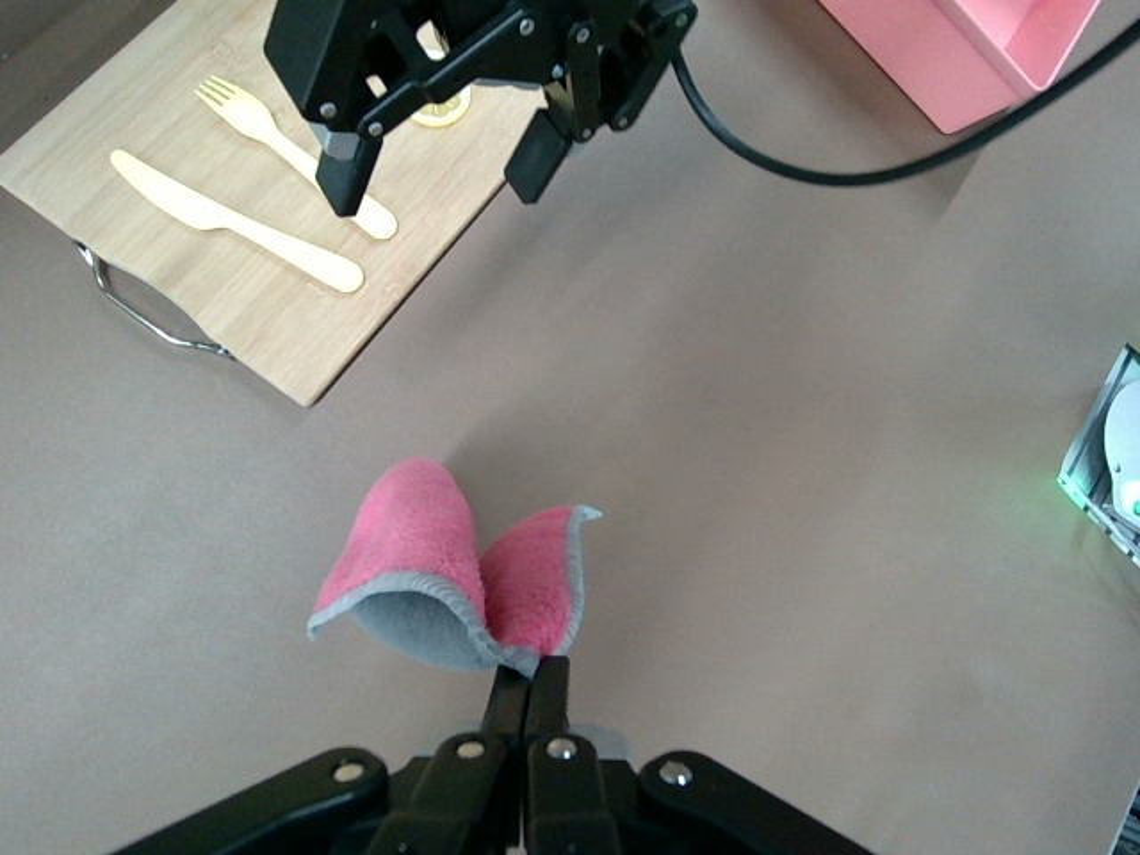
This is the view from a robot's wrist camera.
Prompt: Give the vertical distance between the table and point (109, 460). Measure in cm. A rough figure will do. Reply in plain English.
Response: It's 0 centimetres up.

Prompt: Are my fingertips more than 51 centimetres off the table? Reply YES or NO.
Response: NO.

